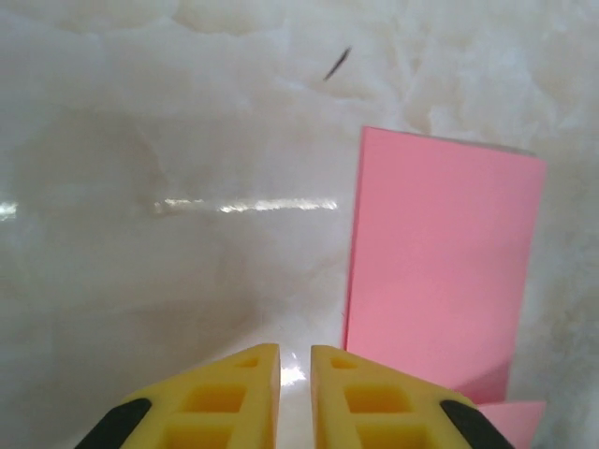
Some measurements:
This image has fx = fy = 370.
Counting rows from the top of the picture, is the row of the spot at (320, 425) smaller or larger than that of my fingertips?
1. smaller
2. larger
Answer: 2
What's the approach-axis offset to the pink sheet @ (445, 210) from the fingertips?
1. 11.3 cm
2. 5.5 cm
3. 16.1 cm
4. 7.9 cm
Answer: 2
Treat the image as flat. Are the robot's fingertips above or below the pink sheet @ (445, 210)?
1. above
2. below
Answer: 2
